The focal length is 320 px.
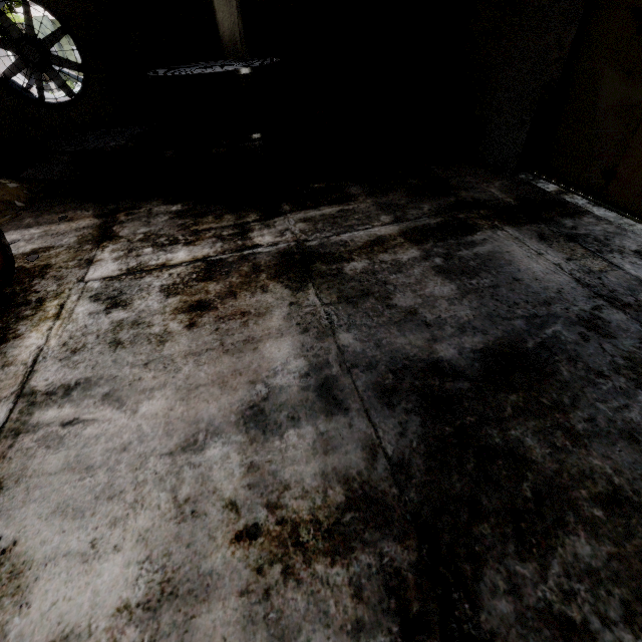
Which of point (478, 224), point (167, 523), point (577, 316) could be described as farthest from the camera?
point (478, 224)

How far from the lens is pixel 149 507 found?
209 cm

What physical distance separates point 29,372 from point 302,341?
257 centimetres

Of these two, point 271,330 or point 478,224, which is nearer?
point 271,330

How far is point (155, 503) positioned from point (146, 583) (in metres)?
0.43

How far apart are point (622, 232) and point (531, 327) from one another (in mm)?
2467

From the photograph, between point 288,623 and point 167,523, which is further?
point 167,523

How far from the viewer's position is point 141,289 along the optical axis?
3.87 m

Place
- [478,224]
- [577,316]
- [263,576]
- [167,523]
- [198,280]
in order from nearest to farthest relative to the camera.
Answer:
[263,576]
[167,523]
[577,316]
[198,280]
[478,224]

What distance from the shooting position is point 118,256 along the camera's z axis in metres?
4.48

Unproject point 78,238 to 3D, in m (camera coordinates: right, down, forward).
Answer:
(-3.75, -1.28, 4.96)

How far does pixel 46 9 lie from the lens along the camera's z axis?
7.07 m

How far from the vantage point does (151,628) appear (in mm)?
1664

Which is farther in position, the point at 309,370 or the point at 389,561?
the point at 309,370

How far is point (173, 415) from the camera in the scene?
2.57m

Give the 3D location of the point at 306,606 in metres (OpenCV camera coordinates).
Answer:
(-0.08, 1.50, 1.69)

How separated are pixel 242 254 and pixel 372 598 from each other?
376 cm

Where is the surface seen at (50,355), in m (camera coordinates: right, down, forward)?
(-2.66, 0.34, 3.15)

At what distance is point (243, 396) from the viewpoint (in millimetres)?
2660

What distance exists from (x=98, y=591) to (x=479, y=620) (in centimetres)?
204

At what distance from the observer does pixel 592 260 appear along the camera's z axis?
12.1 feet

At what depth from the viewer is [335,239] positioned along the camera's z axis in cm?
443

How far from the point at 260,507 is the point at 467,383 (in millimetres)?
1811
